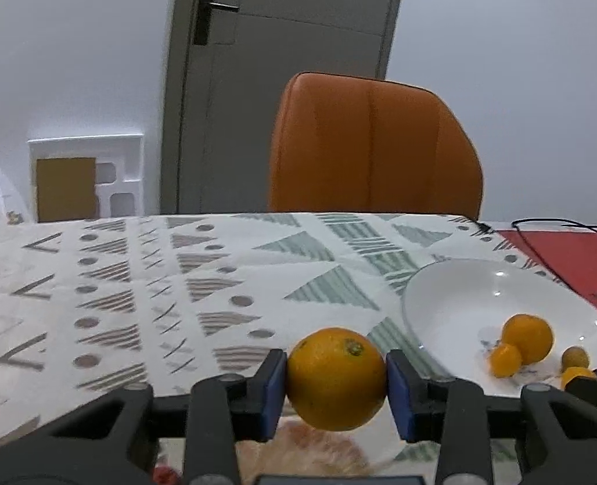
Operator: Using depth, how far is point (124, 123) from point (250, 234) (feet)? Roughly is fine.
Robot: They're about 4 feet apart.
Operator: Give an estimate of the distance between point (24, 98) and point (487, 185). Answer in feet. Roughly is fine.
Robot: Around 5 feet.
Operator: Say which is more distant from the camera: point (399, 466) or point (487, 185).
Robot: Probably point (487, 185).
